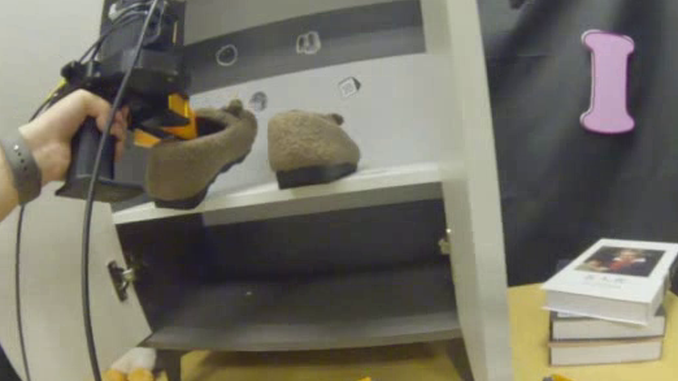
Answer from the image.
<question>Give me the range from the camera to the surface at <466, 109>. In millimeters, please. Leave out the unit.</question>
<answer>185</answer>
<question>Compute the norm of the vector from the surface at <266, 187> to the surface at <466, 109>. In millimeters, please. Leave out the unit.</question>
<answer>350</answer>
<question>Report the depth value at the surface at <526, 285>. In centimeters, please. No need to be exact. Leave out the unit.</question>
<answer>91</answer>
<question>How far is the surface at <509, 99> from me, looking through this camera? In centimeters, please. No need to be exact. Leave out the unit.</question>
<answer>87</answer>
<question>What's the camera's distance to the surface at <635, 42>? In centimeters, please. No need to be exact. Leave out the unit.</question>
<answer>77</answer>
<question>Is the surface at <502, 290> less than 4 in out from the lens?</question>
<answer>no</answer>
